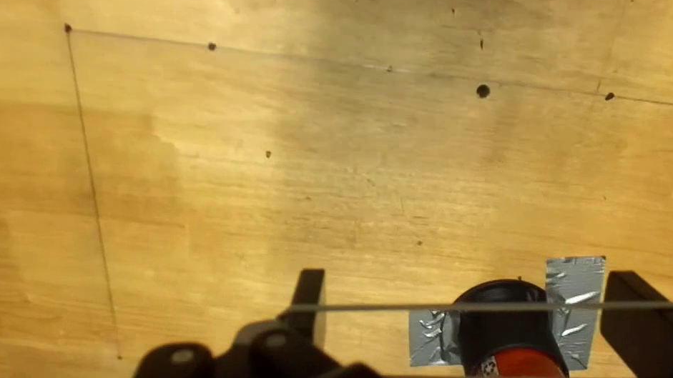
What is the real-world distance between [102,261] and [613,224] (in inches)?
17.05

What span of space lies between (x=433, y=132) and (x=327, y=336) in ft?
0.709

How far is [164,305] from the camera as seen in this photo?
0.486m

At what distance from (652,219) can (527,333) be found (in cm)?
13.7

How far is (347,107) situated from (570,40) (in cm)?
16.1

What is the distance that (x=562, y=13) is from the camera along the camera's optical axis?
34.8cm

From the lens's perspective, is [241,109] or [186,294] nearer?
[241,109]

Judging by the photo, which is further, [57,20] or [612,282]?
[57,20]

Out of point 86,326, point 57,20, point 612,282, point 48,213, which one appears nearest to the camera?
point 612,282

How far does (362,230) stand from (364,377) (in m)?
0.341

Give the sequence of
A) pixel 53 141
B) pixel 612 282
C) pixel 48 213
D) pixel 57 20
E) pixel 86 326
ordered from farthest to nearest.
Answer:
pixel 86 326 → pixel 48 213 → pixel 53 141 → pixel 57 20 → pixel 612 282

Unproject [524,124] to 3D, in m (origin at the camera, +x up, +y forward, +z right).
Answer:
(0.047, 0.383, 0.139)

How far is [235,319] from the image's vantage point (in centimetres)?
48.5

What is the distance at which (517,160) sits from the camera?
395mm

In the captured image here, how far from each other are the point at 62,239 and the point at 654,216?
491 mm

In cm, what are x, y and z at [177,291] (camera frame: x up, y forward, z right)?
(-9.2, 47.7, -14.3)

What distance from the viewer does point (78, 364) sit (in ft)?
1.723

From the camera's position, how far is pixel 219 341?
0.498 m

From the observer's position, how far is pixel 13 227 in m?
0.462

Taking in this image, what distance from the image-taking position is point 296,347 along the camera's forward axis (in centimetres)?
11.1

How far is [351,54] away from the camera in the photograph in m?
0.374

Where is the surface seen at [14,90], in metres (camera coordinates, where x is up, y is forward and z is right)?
(0.073, 0.409, -0.238)

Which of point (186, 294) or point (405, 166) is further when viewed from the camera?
point (186, 294)
